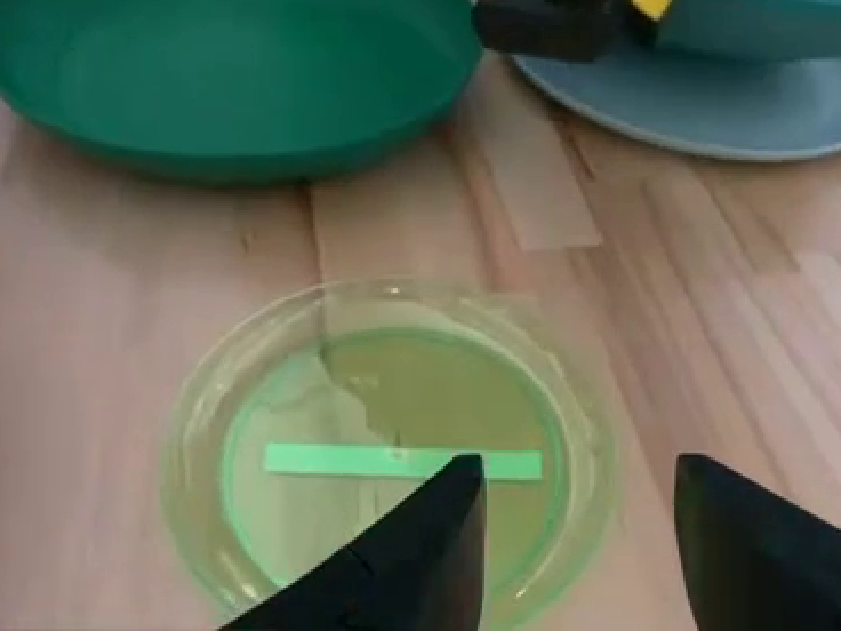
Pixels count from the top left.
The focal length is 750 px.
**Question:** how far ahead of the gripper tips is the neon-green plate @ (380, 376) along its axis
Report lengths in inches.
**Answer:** Depth-wise, along the approach, the neon-green plate @ (380, 376) lies in front of the fingers by 6.7 inches.

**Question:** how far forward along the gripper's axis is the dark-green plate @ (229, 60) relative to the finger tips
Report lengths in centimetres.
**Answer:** The gripper's remaining advance to be level with the dark-green plate @ (229, 60) is 34.3 centimetres.

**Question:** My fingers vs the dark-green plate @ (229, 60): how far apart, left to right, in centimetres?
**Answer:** Seen from the wrist camera, the dark-green plate @ (229, 60) is offset from the fingertips by 17.2 centimetres to the left.

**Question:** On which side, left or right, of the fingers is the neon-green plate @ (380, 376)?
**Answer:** The side of the gripper that the neon-green plate @ (380, 376) is on is the left.

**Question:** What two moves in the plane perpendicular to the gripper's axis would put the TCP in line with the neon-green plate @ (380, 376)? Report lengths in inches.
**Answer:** The alignment correction needed for the neon-green plate @ (380, 376) in the gripper's own frame is 2.6 inches to the left and 2.1 inches down.

